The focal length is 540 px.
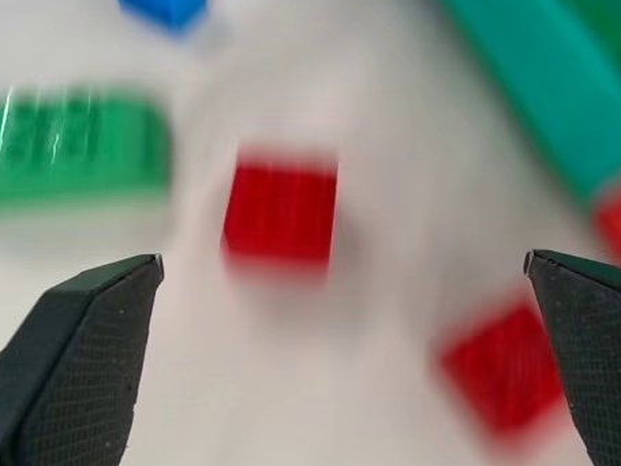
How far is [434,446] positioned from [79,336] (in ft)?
0.362

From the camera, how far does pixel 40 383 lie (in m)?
0.061

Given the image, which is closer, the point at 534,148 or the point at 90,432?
the point at 90,432

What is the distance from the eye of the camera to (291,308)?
0.166 m

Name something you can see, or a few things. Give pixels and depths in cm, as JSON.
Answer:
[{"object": "red blocks", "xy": [280, 212], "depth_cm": 16.2}]

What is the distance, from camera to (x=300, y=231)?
0.160 m

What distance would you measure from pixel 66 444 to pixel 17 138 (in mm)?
133

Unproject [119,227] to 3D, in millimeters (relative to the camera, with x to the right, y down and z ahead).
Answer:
(-63, -2, 178)

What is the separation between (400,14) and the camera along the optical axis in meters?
0.226

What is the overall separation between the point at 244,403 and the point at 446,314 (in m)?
0.066

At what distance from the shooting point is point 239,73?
0.211 metres

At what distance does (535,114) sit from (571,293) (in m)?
0.096

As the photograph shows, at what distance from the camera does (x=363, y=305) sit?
0.167 m

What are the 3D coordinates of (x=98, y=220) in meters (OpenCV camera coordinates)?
(-0.070, -0.004, 0.179)

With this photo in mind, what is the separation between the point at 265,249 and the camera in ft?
0.525

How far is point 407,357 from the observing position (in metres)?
0.159

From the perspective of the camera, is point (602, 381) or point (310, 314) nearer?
point (602, 381)

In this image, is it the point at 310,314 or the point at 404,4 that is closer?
the point at 310,314
